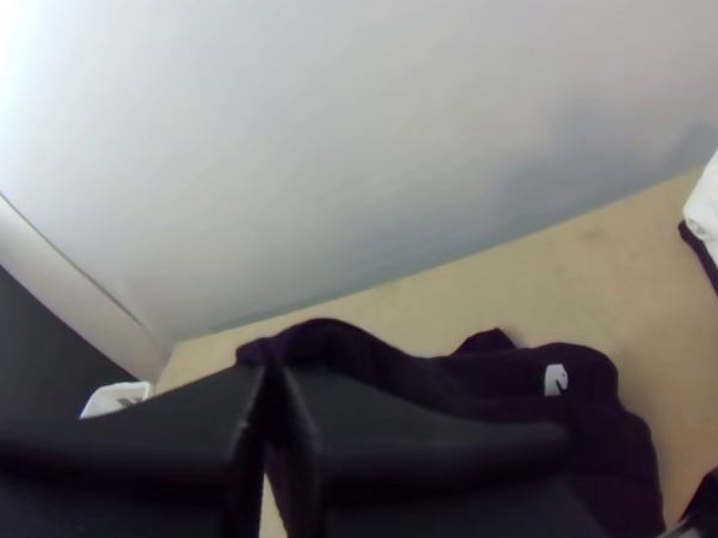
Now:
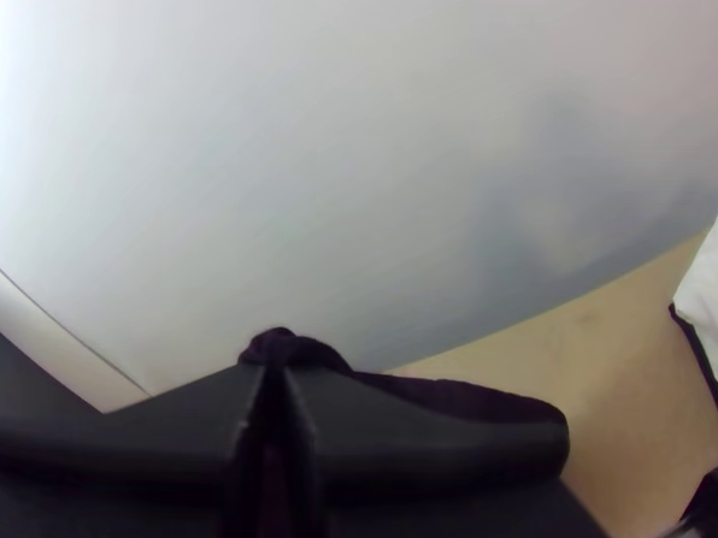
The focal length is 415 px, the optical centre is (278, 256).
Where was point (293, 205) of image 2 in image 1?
[291, 111]
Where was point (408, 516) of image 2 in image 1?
on the gripper
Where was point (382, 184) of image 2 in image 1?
[381, 90]
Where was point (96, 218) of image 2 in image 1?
[98, 132]
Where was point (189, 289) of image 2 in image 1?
[186, 205]
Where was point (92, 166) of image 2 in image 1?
[95, 78]
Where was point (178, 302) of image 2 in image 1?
[175, 221]
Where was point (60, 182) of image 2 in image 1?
[64, 96]
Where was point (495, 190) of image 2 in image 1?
[498, 103]
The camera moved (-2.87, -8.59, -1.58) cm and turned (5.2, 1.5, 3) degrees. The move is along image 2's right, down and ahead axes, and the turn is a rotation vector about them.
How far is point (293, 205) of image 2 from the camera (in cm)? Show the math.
Match in image 1: (291, 111)
Lens distortion: too large to triangulate
Estimated depth ≈ 63.6 cm
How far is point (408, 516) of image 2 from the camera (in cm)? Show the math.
Match in image 1: it moves with the camera, so can't triangulate
Estimated depth ≈ 3.6 cm
